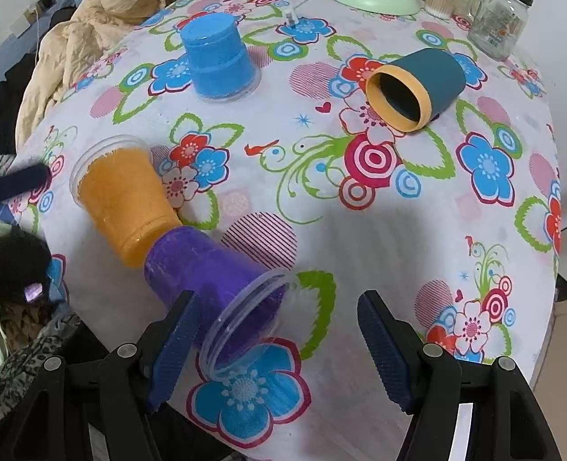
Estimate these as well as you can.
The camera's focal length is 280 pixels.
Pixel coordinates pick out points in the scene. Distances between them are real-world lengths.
**I'd like to know the distance between the spot at (482, 196) and the spot at (88, 107).**
48.4 cm

**How far does the camera sit from the spot at (111, 58)?**
32.1 cm

**Tell me which of the spot at (251, 188) and the spot at (88, 107) sits nearer to the lens.**
The spot at (251, 188)

**In this photo, does the spot at (482, 196) lie less than 40 cm from the point the shot was taken from? Return a boolean.**
True

**What depth does the camera see the spot at (69, 155) at?**
25.4 cm

**Say the depth of the spot at (484, 130).**
23.1 cm

